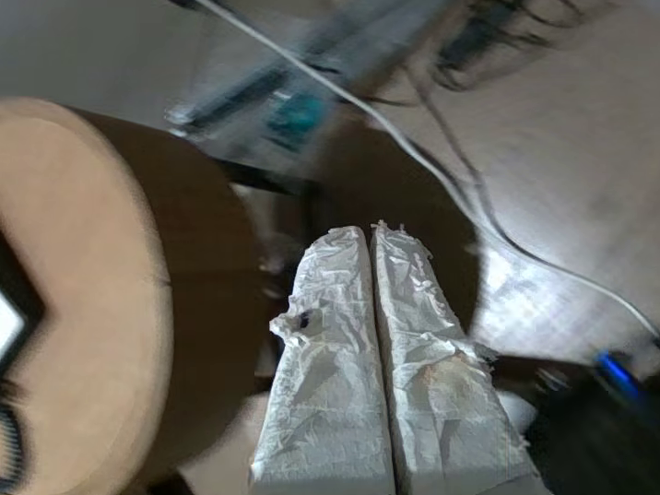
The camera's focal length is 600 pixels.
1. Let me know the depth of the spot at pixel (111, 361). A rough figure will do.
0.50 meters
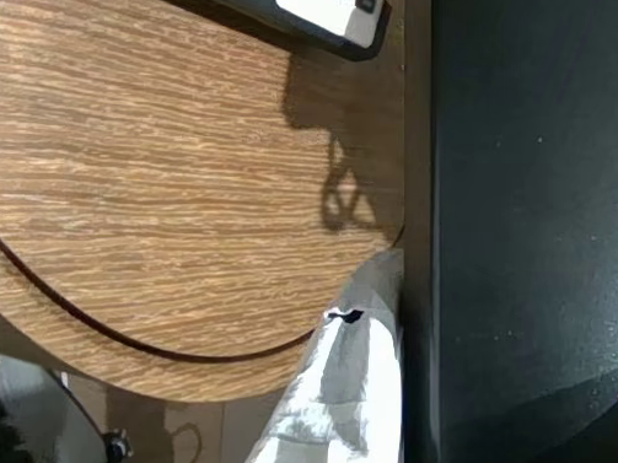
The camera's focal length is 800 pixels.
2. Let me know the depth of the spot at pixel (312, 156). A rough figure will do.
0.44 meters
